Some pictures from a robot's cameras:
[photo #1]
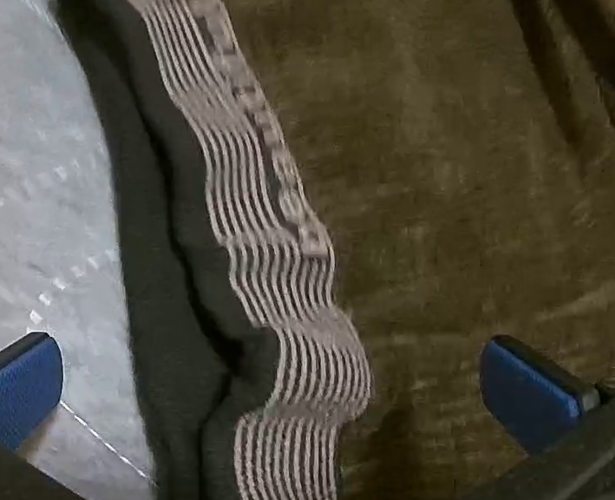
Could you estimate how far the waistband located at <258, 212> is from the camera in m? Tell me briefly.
Close to 0.180 meters.
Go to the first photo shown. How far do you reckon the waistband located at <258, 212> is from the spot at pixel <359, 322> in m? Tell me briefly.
Best guess: 0.044 meters.
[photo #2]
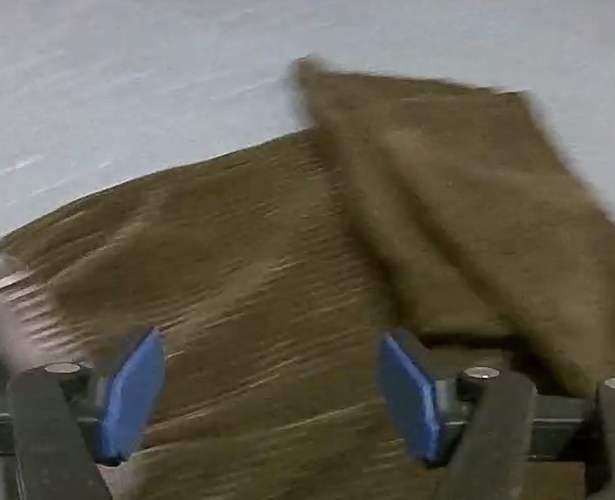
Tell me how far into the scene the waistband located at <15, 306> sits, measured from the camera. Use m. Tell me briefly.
Approximately 0.321 meters.
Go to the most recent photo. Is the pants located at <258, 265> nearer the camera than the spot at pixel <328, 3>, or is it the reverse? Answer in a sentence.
The pants located at <258, 265> sit closer.
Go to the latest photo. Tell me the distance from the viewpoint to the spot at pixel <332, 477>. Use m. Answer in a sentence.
It's about 0.310 meters away.
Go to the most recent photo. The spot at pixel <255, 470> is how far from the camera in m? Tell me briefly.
About 0.300 meters.
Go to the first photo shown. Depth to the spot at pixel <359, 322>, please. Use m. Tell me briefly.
0.189 meters from the camera.
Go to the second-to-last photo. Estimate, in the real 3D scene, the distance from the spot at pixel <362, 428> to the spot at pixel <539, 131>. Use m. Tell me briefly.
0.162 meters
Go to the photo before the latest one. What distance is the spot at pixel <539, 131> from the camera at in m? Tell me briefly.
0.271 meters, roughly.
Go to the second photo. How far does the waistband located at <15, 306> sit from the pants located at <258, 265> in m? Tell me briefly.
Just about 0.148 meters.
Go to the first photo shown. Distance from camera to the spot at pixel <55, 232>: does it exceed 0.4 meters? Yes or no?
no
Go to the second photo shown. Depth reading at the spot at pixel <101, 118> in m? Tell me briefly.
About 0.483 meters.
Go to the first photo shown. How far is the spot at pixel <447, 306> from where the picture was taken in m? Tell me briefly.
0.207 meters from the camera.
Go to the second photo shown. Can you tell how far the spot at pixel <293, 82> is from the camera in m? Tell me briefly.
0.590 meters, roughly.
